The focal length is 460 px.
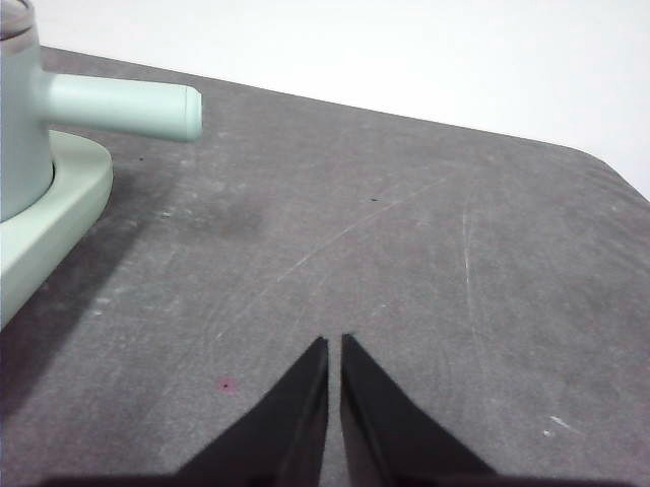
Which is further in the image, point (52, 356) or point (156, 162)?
point (156, 162)

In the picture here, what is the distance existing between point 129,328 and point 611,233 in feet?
1.586

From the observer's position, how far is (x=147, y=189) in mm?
395

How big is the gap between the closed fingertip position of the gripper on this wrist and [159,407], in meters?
0.147

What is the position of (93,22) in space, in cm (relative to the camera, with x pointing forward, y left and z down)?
(64.7, 33.7, -30.9)

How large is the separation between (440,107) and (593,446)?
535 millimetres

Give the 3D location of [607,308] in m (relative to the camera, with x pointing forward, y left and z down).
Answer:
(0.379, -0.226, 0.055)

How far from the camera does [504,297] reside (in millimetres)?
363

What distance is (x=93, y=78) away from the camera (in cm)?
24.9

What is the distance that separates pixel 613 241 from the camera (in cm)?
48.3

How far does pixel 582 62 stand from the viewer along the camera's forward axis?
64.7 centimetres

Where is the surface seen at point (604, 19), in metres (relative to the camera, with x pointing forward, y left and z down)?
(0.618, -0.366, -0.300)

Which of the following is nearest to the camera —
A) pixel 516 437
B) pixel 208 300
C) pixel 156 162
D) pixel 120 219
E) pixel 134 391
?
pixel 134 391

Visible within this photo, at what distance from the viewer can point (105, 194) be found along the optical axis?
12.03 inches

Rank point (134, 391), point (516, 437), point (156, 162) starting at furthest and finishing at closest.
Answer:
1. point (156, 162)
2. point (516, 437)
3. point (134, 391)

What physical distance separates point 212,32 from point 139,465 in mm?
603

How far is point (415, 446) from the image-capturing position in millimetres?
72

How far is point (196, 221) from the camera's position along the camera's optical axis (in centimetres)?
36.9

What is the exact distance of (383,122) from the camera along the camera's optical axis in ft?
2.192

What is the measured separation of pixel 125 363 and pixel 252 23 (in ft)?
1.783

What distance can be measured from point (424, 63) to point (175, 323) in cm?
53.8

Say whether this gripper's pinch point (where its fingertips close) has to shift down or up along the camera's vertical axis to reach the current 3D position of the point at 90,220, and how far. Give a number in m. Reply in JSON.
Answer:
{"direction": "up", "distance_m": 0.043}

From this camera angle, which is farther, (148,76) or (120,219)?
(148,76)

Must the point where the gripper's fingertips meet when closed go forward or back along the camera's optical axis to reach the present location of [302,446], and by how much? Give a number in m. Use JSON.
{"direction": "back", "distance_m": 0.043}

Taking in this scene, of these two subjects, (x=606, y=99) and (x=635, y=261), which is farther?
(x=606, y=99)

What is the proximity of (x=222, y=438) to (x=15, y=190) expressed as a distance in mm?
228

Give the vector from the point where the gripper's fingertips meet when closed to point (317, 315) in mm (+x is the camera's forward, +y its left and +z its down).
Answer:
(183, 12, 19)
